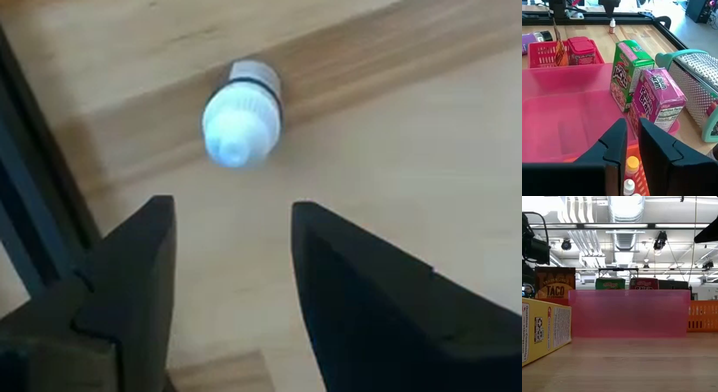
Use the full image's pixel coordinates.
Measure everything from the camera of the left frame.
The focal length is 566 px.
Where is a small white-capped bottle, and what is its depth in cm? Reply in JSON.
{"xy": [242, 122], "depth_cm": 12.1}
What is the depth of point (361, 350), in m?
0.075
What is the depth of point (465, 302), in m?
0.066
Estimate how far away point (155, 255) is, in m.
0.081
